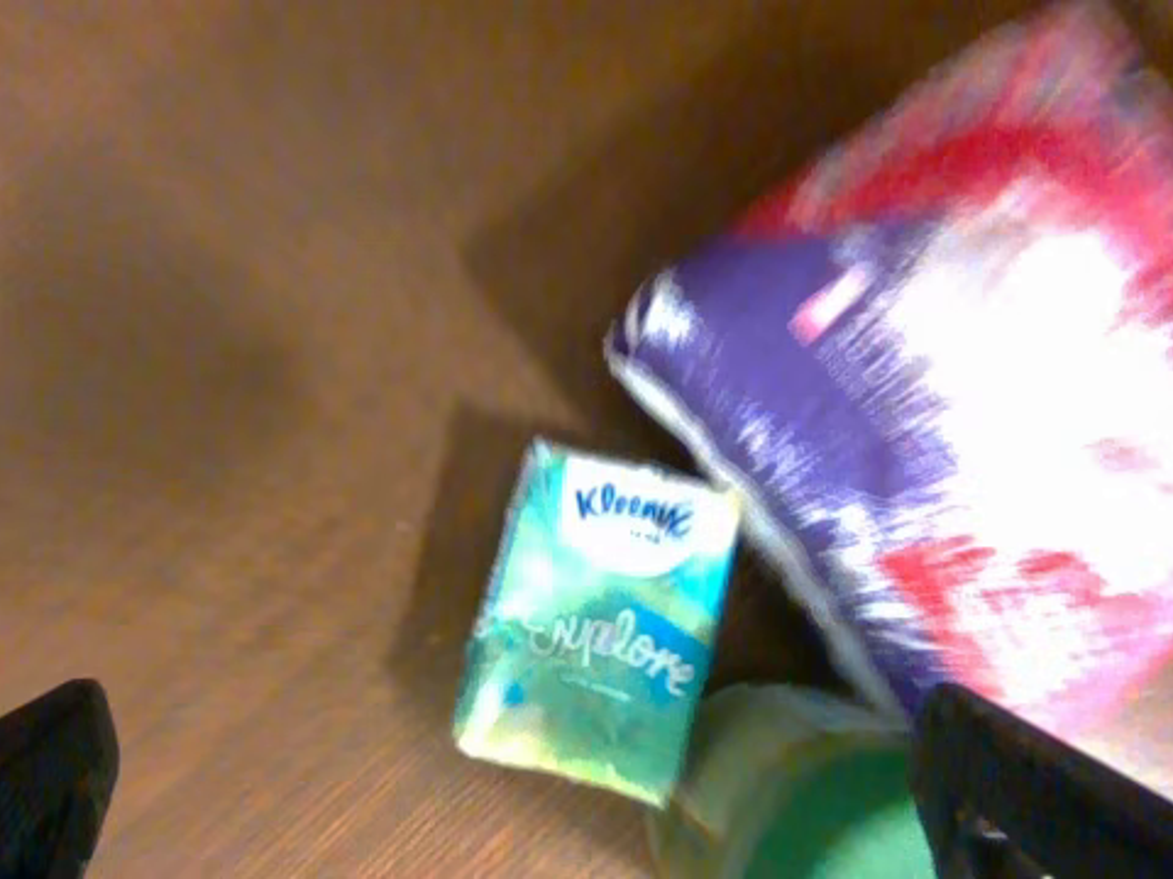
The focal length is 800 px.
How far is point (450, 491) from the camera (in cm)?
20.8
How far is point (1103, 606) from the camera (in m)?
0.162
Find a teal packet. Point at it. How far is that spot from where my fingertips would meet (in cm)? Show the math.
Where the fingertips would meet: pixel (504, 727), depth: about 9.5 cm
Teal packet: pixel (592, 643), depth: about 18.2 cm
Forward = object depth - fingertip depth = 18.2 - 9.5 = 8.7 cm
Right of the fingertips: about 2.0 cm
Down from the fingertips: about 1.3 cm
Distance = sqrt(forward^2 + right^2 + down^2) = sqrt(8.7^2 + 2.0^2 + 1.3^2) = 9.0 cm
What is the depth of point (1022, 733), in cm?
7.8
